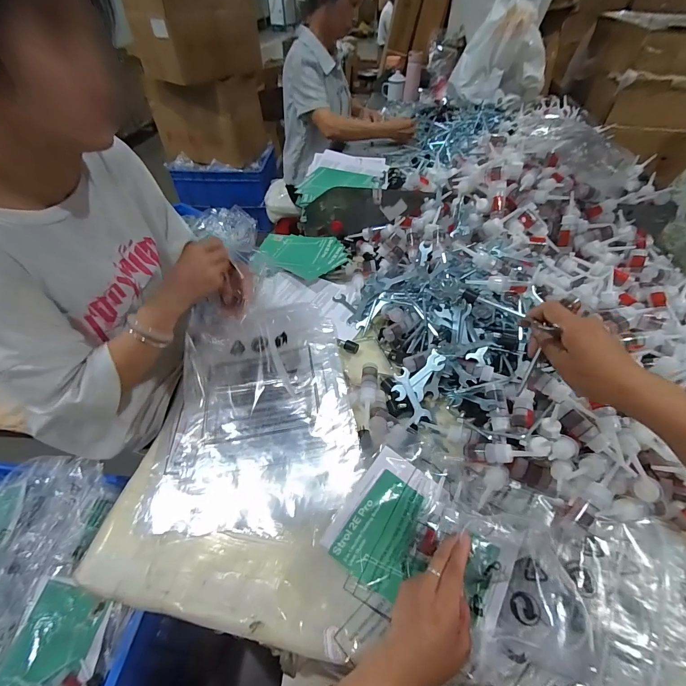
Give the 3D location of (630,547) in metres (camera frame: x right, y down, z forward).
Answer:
(0.343, 0.245, 0.402)

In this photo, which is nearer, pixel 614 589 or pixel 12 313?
pixel 614 589

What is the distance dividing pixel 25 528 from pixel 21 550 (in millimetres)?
40

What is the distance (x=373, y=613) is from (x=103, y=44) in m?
0.733

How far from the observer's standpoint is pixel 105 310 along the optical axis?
553 mm

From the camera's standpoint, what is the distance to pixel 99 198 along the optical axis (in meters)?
0.549

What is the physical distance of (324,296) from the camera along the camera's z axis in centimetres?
73.6

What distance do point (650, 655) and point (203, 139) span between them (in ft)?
8.773

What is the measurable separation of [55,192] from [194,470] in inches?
16.51

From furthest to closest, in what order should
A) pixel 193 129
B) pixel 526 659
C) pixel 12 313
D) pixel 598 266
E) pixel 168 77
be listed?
pixel 193 129 → pixel 168 77 → pixel 598 266 → pixel 12 313 → pixel 526 659

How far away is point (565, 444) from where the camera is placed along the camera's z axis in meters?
0.430

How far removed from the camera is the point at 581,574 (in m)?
0.390

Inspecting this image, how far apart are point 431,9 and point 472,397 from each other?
8.771 feet

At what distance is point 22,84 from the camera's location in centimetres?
37.5

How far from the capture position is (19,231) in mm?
427

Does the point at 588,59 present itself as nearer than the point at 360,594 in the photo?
No

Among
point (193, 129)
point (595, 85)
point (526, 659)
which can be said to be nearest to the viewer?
point (526, 659)

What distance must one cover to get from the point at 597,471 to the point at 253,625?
0.456 m

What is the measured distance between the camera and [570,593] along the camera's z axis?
37.8cm

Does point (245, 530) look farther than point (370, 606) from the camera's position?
Yes

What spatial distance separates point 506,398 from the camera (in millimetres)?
494

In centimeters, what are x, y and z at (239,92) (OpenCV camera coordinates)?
(-61.2, -147.4, 210.5)

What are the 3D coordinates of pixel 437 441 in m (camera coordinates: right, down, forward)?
(0.140, 0.149, 0.506)
